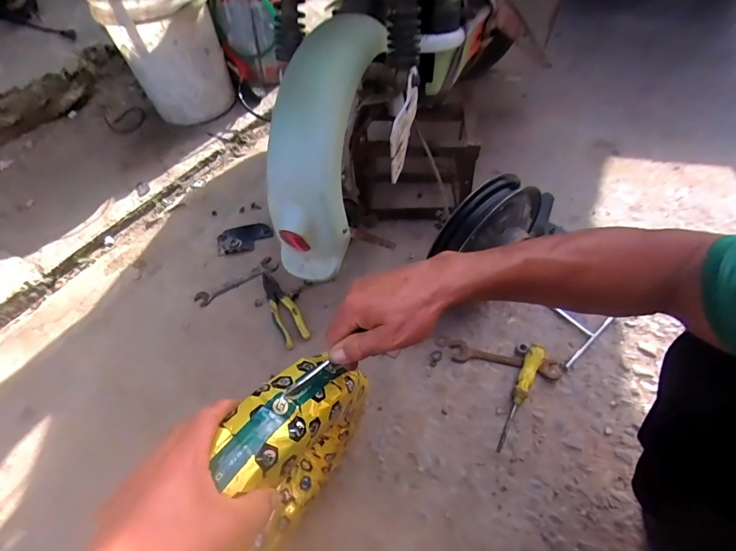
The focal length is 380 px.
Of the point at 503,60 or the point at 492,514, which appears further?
the point at 503,60

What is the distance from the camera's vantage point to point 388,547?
0.570m

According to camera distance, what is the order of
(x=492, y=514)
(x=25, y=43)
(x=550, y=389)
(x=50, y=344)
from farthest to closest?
1. (x=25, y=43)
2. (x=50, y=344)
3. (x=550, y=389)
4. (x=492, y=514)

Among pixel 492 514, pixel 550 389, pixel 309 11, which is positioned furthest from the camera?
pixel 309 11

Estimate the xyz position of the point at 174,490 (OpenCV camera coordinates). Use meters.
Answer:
(-0.130, 0.145, 0.253)

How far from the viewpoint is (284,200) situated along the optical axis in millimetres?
513

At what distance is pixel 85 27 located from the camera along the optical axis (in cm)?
131.7

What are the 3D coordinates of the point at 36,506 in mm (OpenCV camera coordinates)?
(-557, 389, 635)

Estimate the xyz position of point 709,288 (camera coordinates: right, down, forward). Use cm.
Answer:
(25.9, 1.0, 28.6)

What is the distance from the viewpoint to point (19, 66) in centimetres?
125.7

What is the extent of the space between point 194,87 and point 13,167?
0.606 m

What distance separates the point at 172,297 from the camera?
0.857m

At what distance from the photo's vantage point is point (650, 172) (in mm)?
1032

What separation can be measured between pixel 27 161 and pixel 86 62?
44.1 cm

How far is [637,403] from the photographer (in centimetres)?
67.5

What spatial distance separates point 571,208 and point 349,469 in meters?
0.807

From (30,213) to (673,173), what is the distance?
1759 mm

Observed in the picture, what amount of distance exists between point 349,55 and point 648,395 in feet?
2.508

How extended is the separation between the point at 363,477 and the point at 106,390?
0.527 meters

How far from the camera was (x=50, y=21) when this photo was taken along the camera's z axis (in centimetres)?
132.6

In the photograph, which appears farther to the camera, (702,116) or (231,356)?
(702,116)

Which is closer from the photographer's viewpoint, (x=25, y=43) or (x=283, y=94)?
(x=283, y=94)

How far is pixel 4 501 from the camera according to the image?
2.094ft
